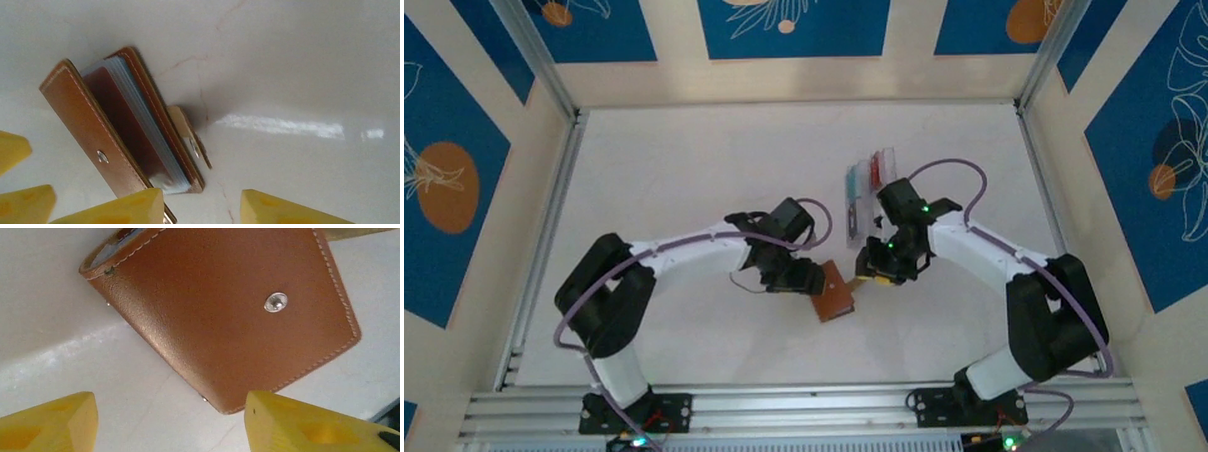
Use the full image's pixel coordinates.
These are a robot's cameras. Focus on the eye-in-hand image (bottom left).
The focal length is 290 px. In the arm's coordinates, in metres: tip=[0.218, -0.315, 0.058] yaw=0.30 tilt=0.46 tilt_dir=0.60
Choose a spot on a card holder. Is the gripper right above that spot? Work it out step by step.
Card holder: pixel (239, 292)
Spot straight below the gripper: (131, 351)
Error right in the picture ≈ 0.033 m
Error up in the picture ≈ 0.032 m
Picture right, in the arm's axes = (cos(yaw), sin(yaw)) = (cos(0.30), sin(0.30)) = (0.955, 0.296)
Picture up, in the arm's axes = (-sin(yaw), cos(yaw)) = (-0.296, 0.955)
Move = error right × picture right + error up × picture up = 0.033 × (0.955, 0.296) + 0.032 × (-0.296, 0.955) = (0.022, 0.040) m
New position = tip + move = (0.218, -0.315) + (0.022, 0.040) = (0.240, -0.275) m
Length of the move = √(0.022² + 0.040²) = 0.046 m
Lined up (within 0.02 m)? 0.046 ≥ 0.02, so no
